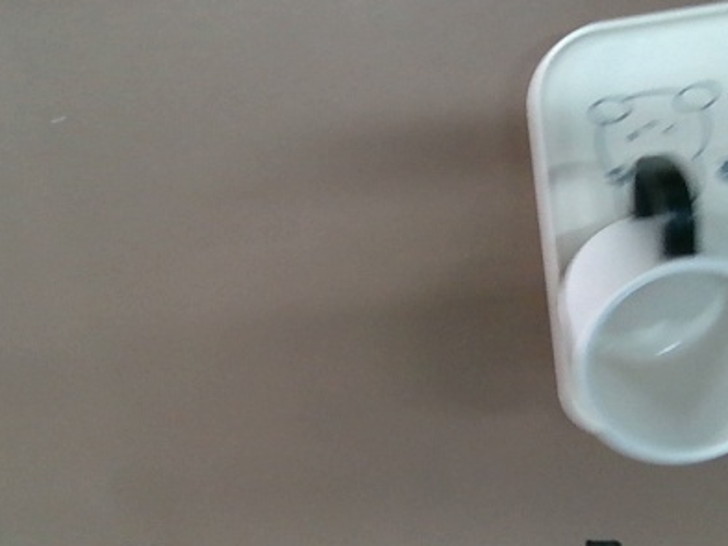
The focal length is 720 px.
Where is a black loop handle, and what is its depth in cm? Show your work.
Location: (662, 187)
Opposite edges: (661, 155), (667, 255)
Span in the image = √((667 − 661)² + (255 − 155)²) = 100 px
True span ≈ 4.4 cm
Depth = focal length × true span ÷ span in the image = 720 × 4.4 ÷ 100 = 31.7 cm
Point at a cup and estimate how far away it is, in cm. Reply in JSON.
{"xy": [682, 345], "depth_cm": 38.8}
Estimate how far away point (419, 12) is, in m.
0.334
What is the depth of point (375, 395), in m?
0.410
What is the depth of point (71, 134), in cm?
36.2
